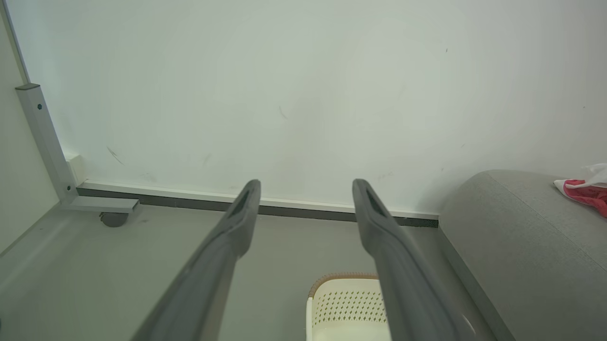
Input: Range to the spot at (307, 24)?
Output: 21.2 inches
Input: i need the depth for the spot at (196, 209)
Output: 30.1 inches
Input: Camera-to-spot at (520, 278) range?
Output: 18.7 inches
